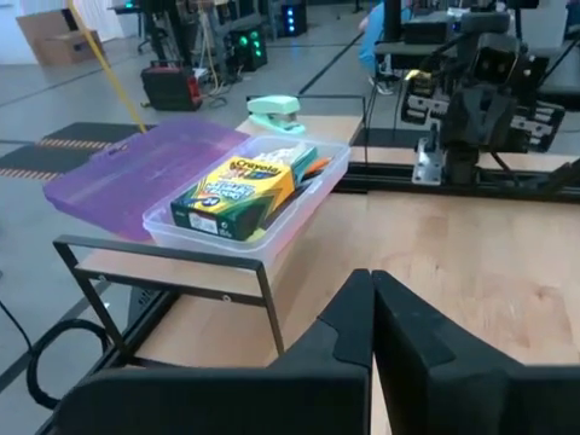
The translucent purple ribbed lid has a depth from the camera of 17 inches.
The cardboard Crayola crayon box has a width of 4 inches.
